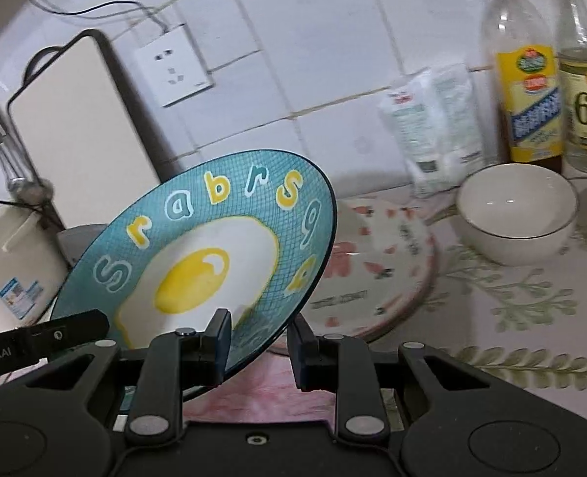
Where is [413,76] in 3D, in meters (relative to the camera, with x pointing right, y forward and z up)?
(0.139, 0.371, 0.182)

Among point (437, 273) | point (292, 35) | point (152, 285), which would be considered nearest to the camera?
point (152, 285)

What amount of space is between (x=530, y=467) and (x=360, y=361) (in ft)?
0.161

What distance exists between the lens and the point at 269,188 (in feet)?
0.714

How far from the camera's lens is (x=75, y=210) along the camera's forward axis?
1.859 feet

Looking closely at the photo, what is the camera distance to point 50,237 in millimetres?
611

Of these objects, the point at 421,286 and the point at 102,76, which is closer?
the point at 421,286

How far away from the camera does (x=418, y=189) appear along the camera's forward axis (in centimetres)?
43.1

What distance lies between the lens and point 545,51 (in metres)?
0.279

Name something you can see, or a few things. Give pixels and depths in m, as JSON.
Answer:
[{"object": "pink floral plate", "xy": [384, 265], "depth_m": 0.339}]

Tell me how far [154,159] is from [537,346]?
513 millimetres

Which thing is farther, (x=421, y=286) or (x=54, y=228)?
(x=54, y=228)

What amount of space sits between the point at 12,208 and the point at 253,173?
0.566 metres

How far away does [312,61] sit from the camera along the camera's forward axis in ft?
1.320

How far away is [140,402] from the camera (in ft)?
0.200

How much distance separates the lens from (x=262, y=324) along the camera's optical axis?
0.488 ft

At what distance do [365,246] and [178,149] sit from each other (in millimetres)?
314

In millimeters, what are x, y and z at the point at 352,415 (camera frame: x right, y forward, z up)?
(12, 62, -33)
